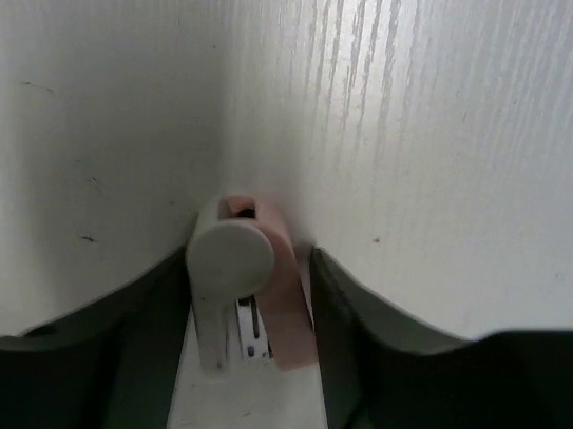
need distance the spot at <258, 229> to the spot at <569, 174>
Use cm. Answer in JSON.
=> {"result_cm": 11.0}
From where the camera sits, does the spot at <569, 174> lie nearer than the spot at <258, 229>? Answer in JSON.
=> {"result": false}
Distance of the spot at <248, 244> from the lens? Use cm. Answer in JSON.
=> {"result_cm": 11.9}
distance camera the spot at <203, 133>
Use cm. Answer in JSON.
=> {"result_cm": 13.0}
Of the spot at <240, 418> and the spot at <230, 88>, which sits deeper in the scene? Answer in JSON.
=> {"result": "spot at <240, 418>"}
